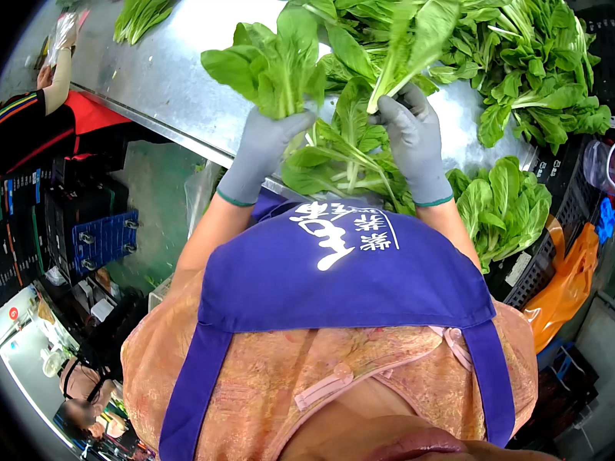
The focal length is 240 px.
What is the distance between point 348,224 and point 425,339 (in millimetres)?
143

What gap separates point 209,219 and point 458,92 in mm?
535

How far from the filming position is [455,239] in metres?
0.290

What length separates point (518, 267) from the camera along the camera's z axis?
0.336 metres

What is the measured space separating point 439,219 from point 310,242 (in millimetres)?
189

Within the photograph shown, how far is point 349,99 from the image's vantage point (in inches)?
14.67

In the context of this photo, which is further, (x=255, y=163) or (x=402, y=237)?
(x=255, y=163)

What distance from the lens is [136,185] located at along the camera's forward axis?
1430 mm

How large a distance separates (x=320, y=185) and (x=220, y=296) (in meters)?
0.316

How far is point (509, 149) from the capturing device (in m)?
0.378

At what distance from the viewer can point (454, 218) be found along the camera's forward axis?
28.3 cm

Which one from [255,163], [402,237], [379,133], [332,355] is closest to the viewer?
[332,355]

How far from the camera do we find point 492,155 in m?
0.390

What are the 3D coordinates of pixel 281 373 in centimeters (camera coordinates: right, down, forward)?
(-2.0, 9.6, 13.8)

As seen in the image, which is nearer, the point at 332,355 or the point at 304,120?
the point at 332,355

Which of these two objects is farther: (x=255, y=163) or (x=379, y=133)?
(x=379, y=133)

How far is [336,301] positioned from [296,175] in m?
0.321

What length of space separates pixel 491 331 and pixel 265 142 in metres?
0.308

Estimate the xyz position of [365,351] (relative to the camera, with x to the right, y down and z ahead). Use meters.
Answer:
(0.035, 0.077, 0.133)

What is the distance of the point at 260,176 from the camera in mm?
303

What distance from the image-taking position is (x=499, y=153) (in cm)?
38.5

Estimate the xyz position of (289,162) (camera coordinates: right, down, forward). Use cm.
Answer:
(-3.5, -12.9, 43.6)

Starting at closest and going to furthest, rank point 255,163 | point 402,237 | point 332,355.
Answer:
point 332,355
point 402,237
point 255,163
